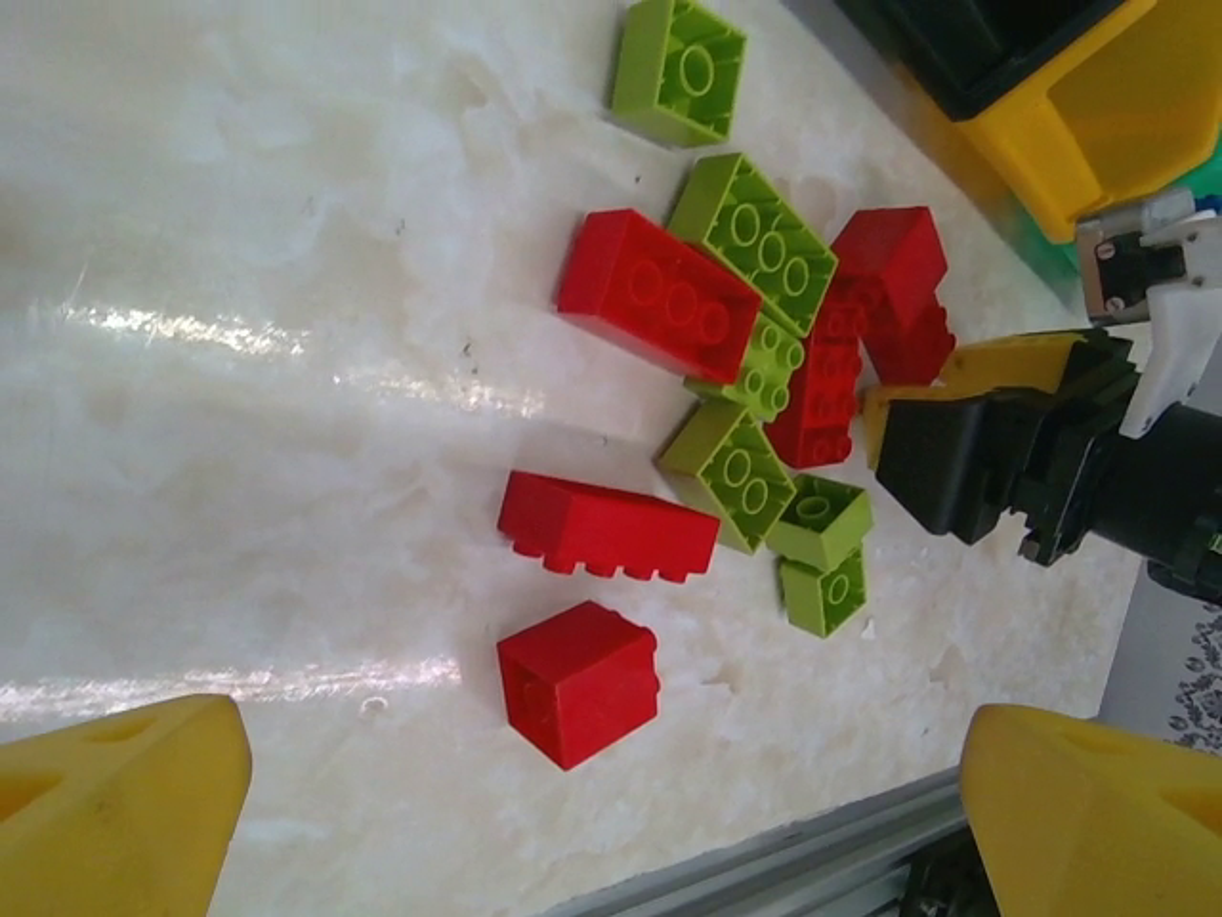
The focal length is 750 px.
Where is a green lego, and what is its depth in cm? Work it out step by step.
Position in the image: (680, 56)
Endpoints: (619, 61), (738, 83)
Span in pixels = √((738 − 619)² + (83 − 61)²) = 121 px
True span ≈ 3.6 cm
Distance = focal length × true span ÷ span in pixels = 750 × 3.6 ÷ 121 = 22.3 cm
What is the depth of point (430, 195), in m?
0.195
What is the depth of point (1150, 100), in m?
0.348
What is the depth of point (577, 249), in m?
0.221
